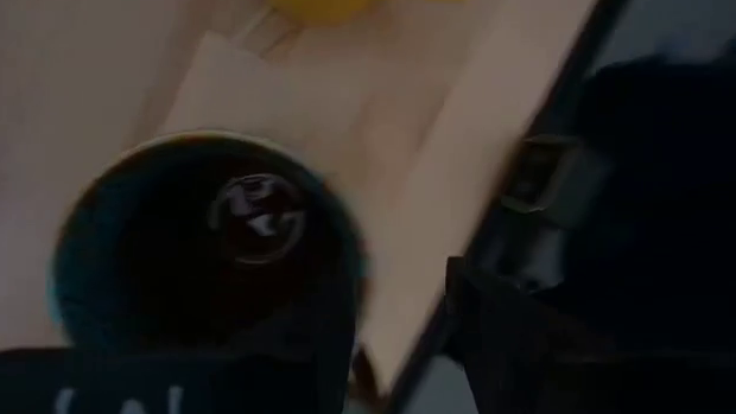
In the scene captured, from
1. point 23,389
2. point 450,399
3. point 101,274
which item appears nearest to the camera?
point 23,389

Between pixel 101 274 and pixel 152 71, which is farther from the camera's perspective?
pixel 152 71

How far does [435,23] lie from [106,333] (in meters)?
0.223

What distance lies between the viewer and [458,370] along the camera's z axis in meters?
0.283

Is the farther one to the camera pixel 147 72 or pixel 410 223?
pixel 410 223

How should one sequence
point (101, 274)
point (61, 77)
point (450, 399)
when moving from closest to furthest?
point (101, 274) → point (61, 77) → point (450, 399)

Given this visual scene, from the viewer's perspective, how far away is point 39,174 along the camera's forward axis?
206mm

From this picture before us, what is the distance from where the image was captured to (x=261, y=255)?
0.234 metres

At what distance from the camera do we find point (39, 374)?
0.034 meters

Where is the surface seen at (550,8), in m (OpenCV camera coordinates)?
(0.116, -0.126, 0.241)

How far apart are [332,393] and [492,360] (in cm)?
3.2

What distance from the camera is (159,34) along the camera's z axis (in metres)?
0.204

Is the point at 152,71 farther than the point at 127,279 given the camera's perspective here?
Yes

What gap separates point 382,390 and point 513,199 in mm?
165

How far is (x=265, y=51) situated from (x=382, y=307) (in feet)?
0.576

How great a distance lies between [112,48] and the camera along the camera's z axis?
0.201 metres

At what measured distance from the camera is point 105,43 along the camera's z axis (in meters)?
0.200

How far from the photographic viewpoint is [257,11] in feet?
0.690

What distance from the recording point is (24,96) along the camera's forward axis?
19.8cm

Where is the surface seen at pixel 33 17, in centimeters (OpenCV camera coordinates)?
(-16.7, -9.5, 19.2)

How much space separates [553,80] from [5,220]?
33.4cm

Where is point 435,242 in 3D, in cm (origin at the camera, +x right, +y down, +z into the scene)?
(4.5, 2.4, 25.9)
